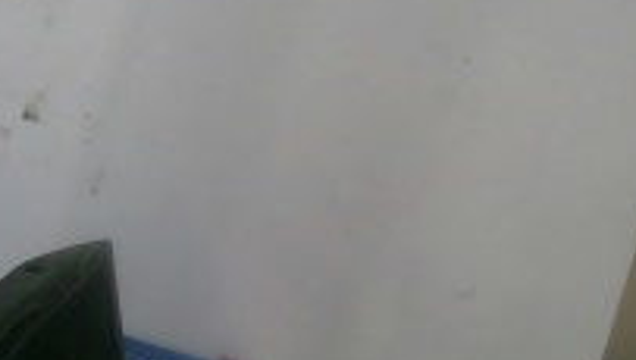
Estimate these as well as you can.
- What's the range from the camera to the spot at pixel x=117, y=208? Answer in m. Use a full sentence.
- The distance between the lens and the spot at pixel x=117, y=208 is 0.299 m.
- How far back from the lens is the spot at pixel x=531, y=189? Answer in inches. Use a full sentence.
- The range from the camera to the spot at pixel x=531, y=189 is 11.2 in.
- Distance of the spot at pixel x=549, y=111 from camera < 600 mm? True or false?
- True.
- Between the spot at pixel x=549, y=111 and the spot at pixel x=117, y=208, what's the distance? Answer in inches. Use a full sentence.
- The spot at pixel x=549, y=111 and the spot at pixel x=117, y=208 are 7.5 in apart.
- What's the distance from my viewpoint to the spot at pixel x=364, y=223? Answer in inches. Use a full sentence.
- In this image, the depth of the spot at pixel x=364, y=223 is roughly 11.4 in.
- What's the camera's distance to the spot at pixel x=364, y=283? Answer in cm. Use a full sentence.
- Measured from the camera, the spot at pixel x=364, y=283 is 28.9 cm away.
